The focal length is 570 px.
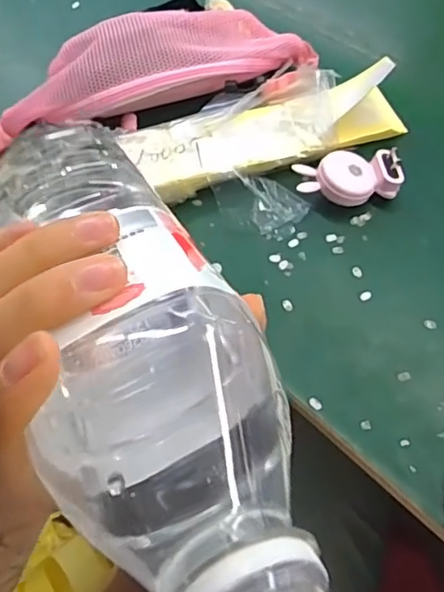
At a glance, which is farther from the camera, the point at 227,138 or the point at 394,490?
the point at 227,138

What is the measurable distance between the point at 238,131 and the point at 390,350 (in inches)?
9.58

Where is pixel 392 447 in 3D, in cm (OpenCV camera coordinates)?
(12.1, 10.4, 42.1)

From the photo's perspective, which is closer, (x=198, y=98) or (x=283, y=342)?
(x=283, y=342)

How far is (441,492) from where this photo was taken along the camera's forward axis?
402 millimetres

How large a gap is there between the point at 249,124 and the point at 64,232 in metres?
0.406

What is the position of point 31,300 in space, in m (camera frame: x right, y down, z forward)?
(-0.044, 0.000, 0.134)

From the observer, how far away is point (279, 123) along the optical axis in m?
0.521

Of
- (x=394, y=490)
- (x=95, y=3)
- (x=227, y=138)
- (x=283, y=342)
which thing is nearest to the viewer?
(x=394, y=490)

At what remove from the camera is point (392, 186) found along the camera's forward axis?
0.491 m

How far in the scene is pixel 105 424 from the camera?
7.05 inches

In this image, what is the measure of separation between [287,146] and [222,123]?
67 millimetres

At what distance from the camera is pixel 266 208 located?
0.516 m

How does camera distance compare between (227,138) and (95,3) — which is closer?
(227,138)

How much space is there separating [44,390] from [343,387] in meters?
0.344

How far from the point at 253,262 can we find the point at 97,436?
33.4 centimetres

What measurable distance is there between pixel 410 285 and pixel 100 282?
0.384m

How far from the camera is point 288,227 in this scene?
1.662ft

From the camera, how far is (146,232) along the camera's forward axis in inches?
6.45

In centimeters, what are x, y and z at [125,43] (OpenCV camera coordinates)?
(-9.7, -25.7, 54.6)

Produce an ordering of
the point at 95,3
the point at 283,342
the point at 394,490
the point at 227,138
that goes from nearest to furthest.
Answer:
1. the point at 394,490
2. the point at 283,342
3. the point at 227,138
4. the point at 95,3

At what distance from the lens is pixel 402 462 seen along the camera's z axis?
41.5 centimetres

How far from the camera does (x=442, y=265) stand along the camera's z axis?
48.1 cm
